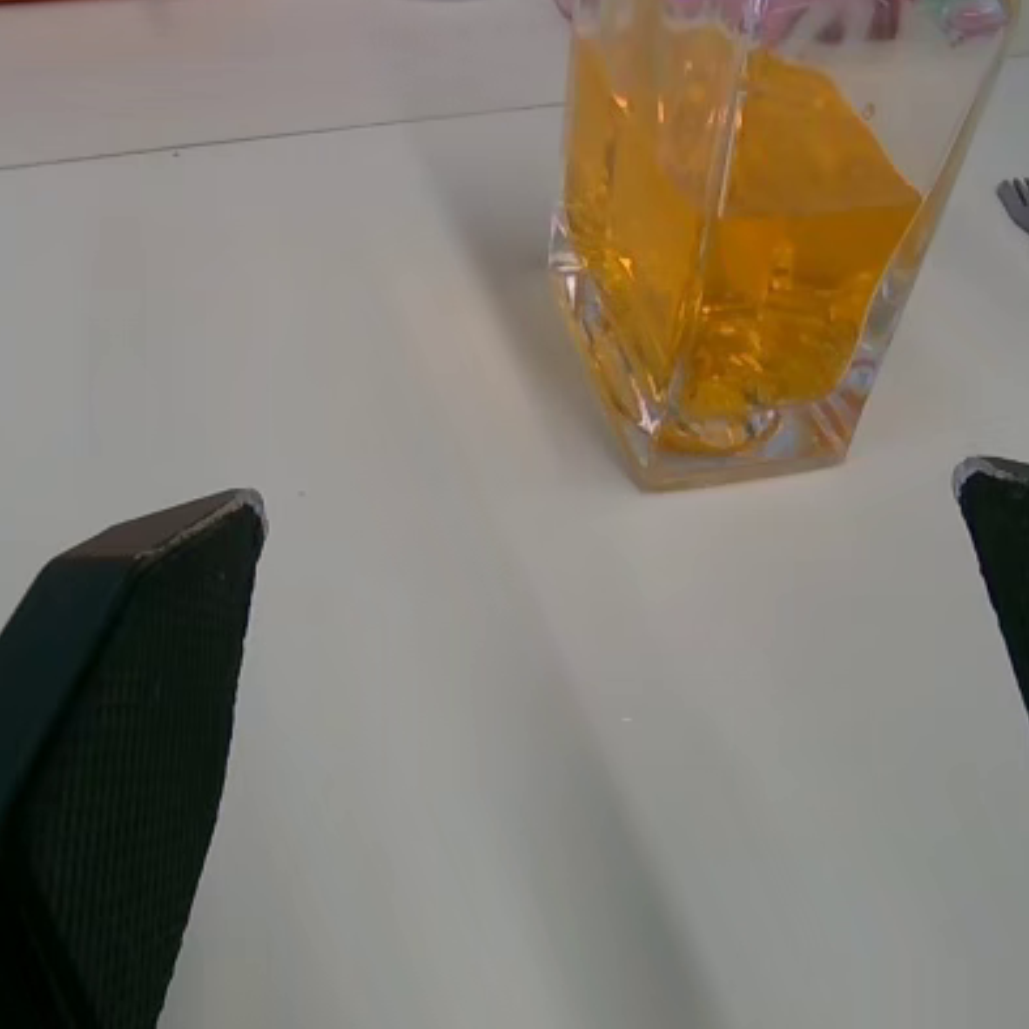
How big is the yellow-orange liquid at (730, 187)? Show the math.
Physical size ≈ 8.5 cm
Edges: (661, 34), (824, 393)
Size in the image = √((824 − 661)² + (393 − 34)²) = 394 px
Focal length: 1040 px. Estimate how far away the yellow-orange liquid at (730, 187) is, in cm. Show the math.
Depth = focal length × physical size ÷ size in the image = 1040 × 8.5 ÷ 394 = 22.4 cm
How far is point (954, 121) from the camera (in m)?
0.190
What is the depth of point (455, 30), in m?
0.414
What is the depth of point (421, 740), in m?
0.194
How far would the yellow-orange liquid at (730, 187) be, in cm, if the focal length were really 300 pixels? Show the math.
Depth = focal length × physical size ÷ size in the image = 300 × 8.5 ÷ 394 = 6.5 cm
